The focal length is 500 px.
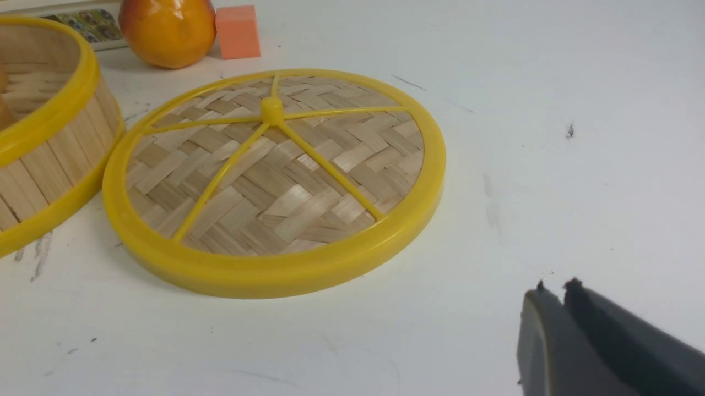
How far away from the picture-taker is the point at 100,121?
0.332m

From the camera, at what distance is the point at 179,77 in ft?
1.447

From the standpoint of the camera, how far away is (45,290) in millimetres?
277

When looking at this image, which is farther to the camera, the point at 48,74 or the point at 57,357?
the point at 48,74

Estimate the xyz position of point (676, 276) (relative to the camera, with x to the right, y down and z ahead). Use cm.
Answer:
(16.9, 3.9, 26.2)

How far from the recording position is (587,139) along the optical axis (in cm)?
35.0

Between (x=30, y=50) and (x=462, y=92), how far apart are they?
13.29 inches

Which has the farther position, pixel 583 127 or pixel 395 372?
pixel 583 127

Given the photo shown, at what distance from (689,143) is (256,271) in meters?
0.301

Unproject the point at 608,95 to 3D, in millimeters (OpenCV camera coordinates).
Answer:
(198, -83, 388)

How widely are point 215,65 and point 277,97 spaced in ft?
0.441

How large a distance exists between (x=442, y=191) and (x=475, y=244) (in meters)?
0.040

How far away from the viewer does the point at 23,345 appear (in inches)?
9.91

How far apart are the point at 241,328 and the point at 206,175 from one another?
3.81 inches

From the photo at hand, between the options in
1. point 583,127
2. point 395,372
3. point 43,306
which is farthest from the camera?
point 583,127

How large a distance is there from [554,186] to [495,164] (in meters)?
0.040

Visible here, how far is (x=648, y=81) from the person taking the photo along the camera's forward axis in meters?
0.400

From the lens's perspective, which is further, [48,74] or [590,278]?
[48,74]

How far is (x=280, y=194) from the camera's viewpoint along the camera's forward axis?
0.284m

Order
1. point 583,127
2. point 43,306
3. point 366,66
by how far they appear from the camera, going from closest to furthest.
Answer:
1. point 43,306
2. point 583,127
3. point 366,66

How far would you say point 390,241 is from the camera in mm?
268

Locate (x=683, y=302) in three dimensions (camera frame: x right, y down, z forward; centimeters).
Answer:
(16.5, 5.0, 25.1)

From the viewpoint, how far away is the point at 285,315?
257mm
